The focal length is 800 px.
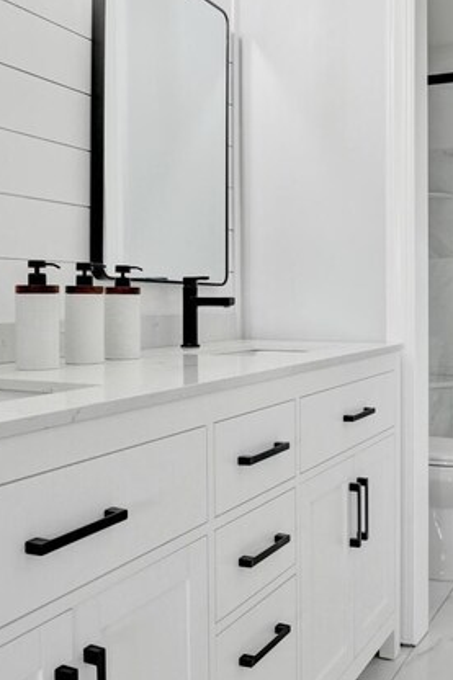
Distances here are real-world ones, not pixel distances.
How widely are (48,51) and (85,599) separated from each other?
124 cm

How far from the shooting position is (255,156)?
8.30 ft

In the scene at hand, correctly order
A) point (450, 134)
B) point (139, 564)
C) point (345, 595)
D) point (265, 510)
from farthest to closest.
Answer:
point (450, 134) > point (345, 595) > point (265, 510) > point (139, 564)

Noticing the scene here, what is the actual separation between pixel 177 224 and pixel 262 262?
1.29 ft

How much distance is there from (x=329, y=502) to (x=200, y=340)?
2.32 feet

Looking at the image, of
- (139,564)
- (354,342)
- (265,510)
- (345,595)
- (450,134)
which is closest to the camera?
(139,564)

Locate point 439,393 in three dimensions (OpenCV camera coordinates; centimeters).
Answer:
(106, 26, 392)

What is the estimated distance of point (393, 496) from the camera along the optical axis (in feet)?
7.33

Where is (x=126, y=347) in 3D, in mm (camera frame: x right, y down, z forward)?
(-209, 13, 1798)

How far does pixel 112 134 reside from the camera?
1.98m

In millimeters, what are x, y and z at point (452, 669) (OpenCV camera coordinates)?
(617, 893, 2170)

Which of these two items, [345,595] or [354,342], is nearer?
[345,595]

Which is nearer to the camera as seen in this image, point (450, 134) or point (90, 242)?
point (90, 242)

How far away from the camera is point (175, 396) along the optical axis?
1236 mm

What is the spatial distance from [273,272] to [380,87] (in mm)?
650

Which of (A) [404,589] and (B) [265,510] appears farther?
(A) [404,589]

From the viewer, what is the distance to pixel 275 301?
2.52m

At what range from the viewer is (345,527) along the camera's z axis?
1.89 meters

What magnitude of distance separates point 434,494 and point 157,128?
5.26ft

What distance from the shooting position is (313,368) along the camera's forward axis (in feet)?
5.54

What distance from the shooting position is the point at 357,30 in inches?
91.9

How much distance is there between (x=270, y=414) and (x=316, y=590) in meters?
0.46

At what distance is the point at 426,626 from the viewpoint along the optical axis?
7.87 ft
